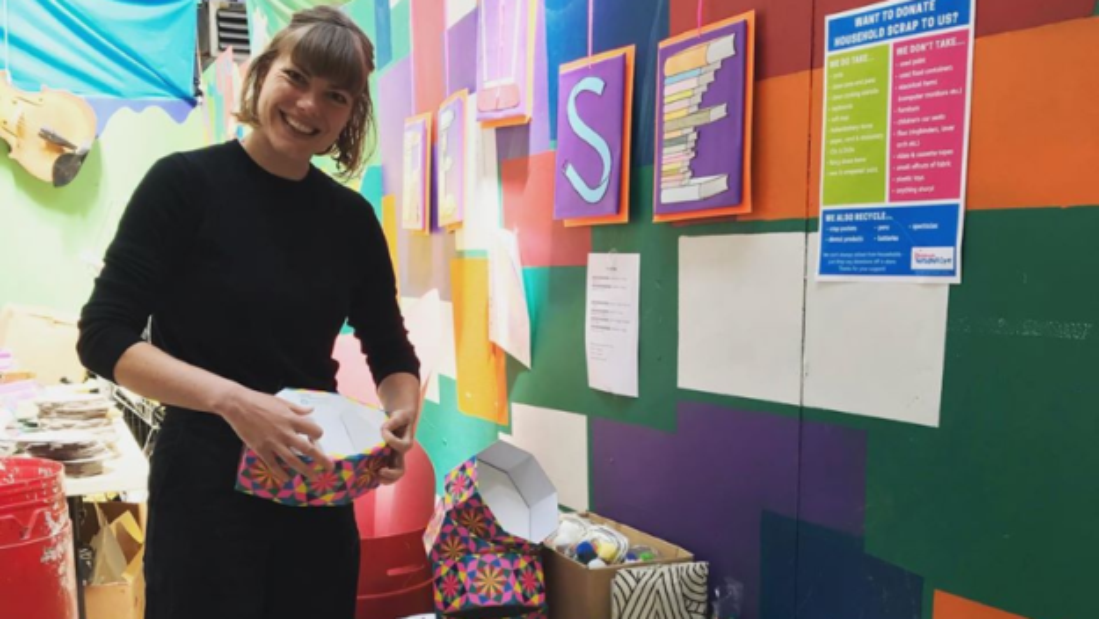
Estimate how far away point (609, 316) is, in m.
1.69
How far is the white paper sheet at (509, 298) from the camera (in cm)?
206.1
